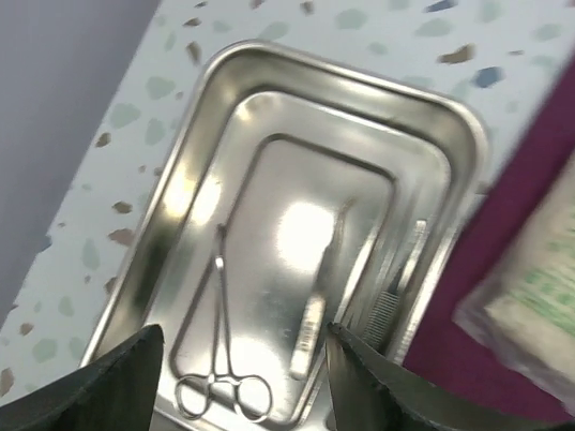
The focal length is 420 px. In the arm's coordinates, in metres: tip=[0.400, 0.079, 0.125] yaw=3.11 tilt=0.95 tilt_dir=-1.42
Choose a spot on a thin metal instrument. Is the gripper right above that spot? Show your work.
Thin metal instrument: pixel (315, 310)
Going straight down, the gripper lands at: (297, 316)
Offset right in the image ≈ 0.011 m
Offset up in the image ≈ 0.003 m
Image right, in the arm's axes = (cos(yaw), sin(yaw)) = (cos(3.11), sin(3.11)) = (-1.000, 0.032)
Image up, in the arm's axes = (-sin(yaw), cos(yaw)) = (-0.032, -1.000)
Move = offset right * image right + offset up * image up = 0.011 * (-1.000, 0.032) + 0.003 * (-0.032, -1.000) = (-0.011, -0.003) m
Goal = tip + move = (0.400, 0.079) + (-0.011, -0.003) = (0.389, 0.076) m
Distance to move = sqrt((-0.011)^2 + (-0.003)^2) = 0.011 m
Lined up (within 0.02 m)? 0.011 < 0.02, so yes
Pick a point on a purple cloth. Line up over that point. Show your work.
Purple cloth: pixel (445, 356)
Going straight down, the gripper lands at: (297, 316)
Offset right in the image ≈ 0.085 m
Offset up in the image ≈ -0.022 m
Image right, in the arm's axes = (cos(yaw), sin(yaw)) = (cos(3.11), sin(3.11)) = (-1.000, 0.032)
Image up, in the arm's axes = (-sin(yaw), cos(yaw)) = (-0.032, -1.000)
Move = offset right * image right + offset up * image up = 0.085 * (-1.000, 0.032) + (-0.022) * (-0.032, -1.000) = (-0.084, 0.025) m
Goal = tip + move = (0.400, 0.079) + (-0.084, 0.025) = (0.316, 0.104) m
Distance to move = sqrt((-0.084)^2 + 0.025^2) = 0.088 m
Lined up before the move (within 0.02 m)? 0.088 >= 0.02, so no
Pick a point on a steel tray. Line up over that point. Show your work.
Steel tray: pixel (288, 134)
Going straight down, the gripper lands at: (297, 316)
Offset right in the image ≈ -0.005 m
Offset up in the image ≈ 0.115 m
Image right, in the arm's axes = (cos(yaw), sin(yaw)) = (cos(3.11), sin(3.11)) = (-1.000, 0.032)
Image up, in the arm's axes = (-sin(yaw), cos(yaw)) = (-0.032, -1.000)
Move = offset right * image right + offset up * image up = -0.005 * (-1.000, 0.032) + 0.115 * (-0.032, -1.000) = (0.001, -0.115) m
Goal = tip + move = (0.400, 0.079) + (0.001, -0.115) = (0.401, -0.036) m
Distance to move = sqrt(0.001^2 + (-0.115)^2) = 0.115 m
Lined up before the move (within 0.02 m)? 0.115 >= 0.02, so no
